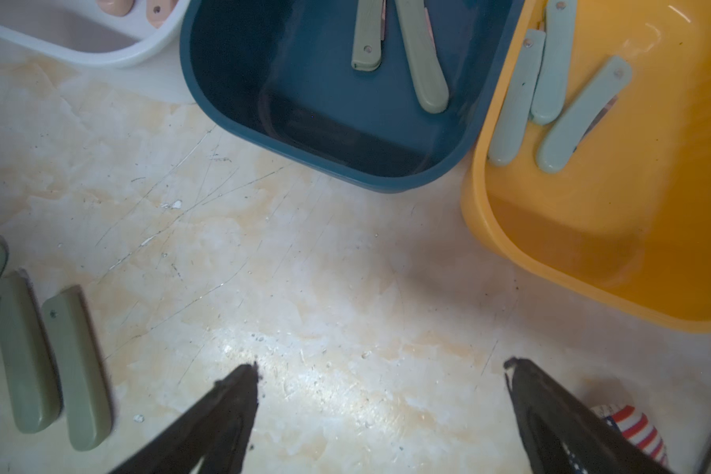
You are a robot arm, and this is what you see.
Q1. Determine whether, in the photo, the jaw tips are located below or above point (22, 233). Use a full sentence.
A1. In the photo, the jaw tips are below point (22, 233).

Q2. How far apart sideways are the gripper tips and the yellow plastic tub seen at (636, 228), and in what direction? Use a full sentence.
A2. The sideways correction needed to align the end effector with the yellow plastic tub seen at (636, 228) is 19 cm right.

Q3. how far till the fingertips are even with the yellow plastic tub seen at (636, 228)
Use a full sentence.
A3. Ignoring sideways offset, the yellow plastic tub seen at (636, 228) is ahead of the fingertips along the gripper's axis by 12 cm.

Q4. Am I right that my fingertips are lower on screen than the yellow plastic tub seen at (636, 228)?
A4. Yes.

